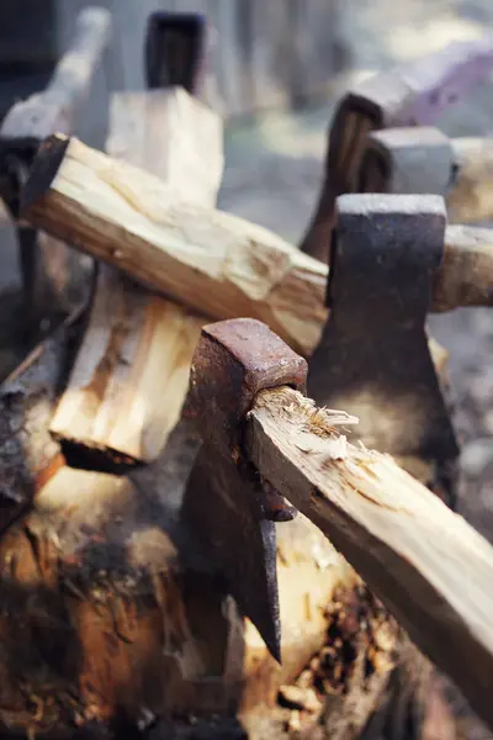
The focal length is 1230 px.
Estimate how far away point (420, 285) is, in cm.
72.5
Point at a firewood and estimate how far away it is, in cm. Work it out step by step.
Location: (132, 317)
Edge pixels: (110, 469), (180, 88)
Apparent size = √((180 - 110)² + (469 - 88)²) = 387 px
Real size ≈ 26.2 cm
Depth = focal length × real size / apparent size = 1230 × 26.2 / 387 = 83.3 cm
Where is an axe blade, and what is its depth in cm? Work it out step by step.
Location: (229, 472)
Edge pixels: (232, 322), (279, 660)
Apparent size = √((279 - 232)² + (660 - 322)²) = 341 px
Real size ≈ 18.3 cm
Depth = focal length × real size / apparent size = 1230 × 18.3 / 341 = 66.0 cm
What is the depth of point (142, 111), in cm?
100.1
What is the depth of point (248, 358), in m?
0.613
